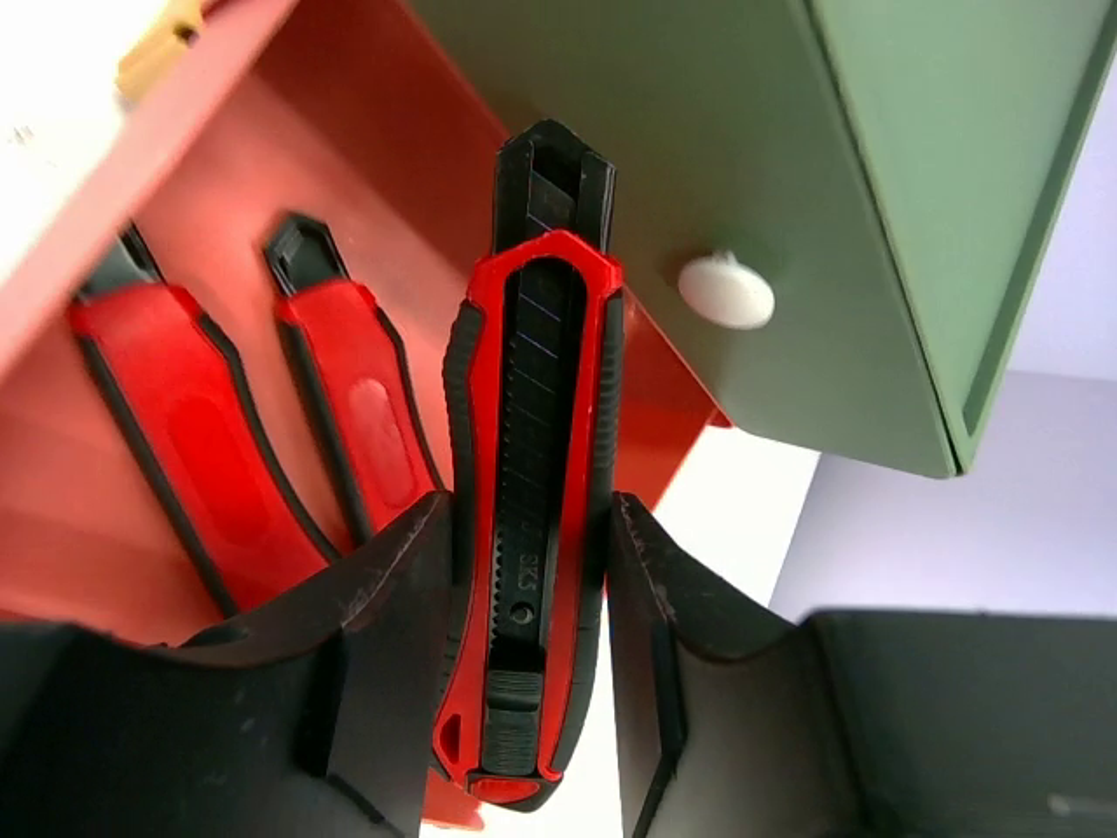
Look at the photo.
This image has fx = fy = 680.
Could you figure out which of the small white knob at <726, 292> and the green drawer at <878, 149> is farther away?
the small white knob
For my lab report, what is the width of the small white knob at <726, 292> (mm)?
23 millimeters
